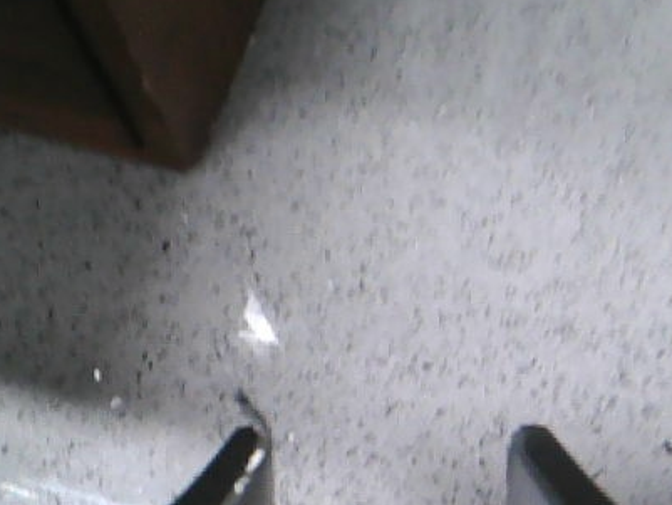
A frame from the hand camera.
In the real scene, the spot at pixel column 41, row 262 and the spot at pixel column 647, row 410 are separated by 19 cm, point to point.
The camera is separated from the spot at pixel column 527, row 287 by 25 cm.
Between the spot at pixel column 347, row 396 and the spot at pixel column 587, row 158, the distance is 11 cm.
From the lens, the spot at pixel column 647, row 410 is about 23 cm away.
From the spot at pixel column 282, row 140 to the spot at pixel column 624, row 356 it is 13 cm.
The distance between the lens and the spot at pixel column 347, row 396 is 24 cm.
